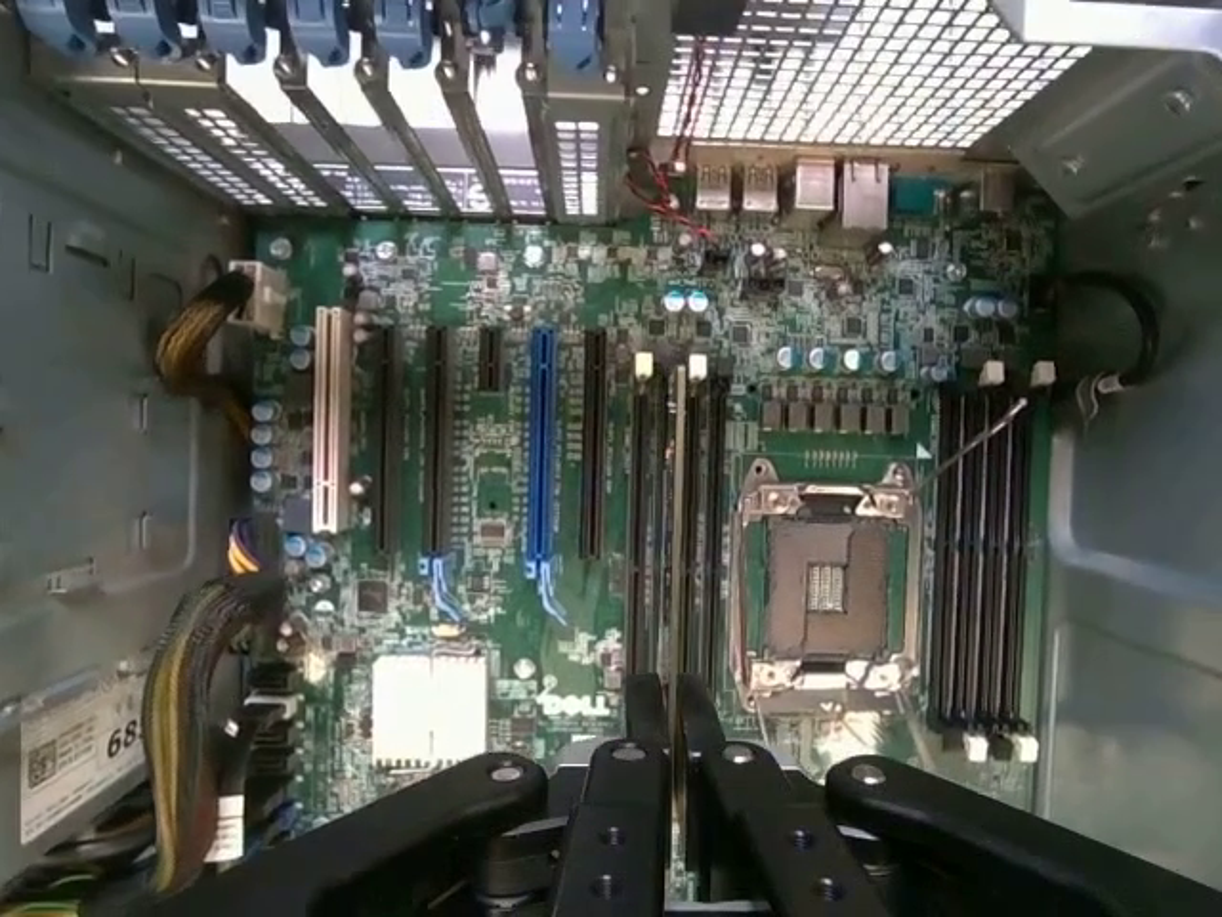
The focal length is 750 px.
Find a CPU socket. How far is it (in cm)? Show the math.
Location: (827, 572)
Opposite edges: (822, 697), (827, 483)
Size in the image = sqrt((827 - 822)**2 + (697 - 483)**2) = 214 px
True size ~ 8.7 cm
Distance = focal length * true size / size in the image = 750 * 8.7 / 214 = 30.5 cm
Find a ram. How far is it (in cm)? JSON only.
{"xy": [678, 518], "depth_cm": 30.1}
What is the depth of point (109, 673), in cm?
22.7
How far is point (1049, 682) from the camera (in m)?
0.303
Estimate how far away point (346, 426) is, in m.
0.293
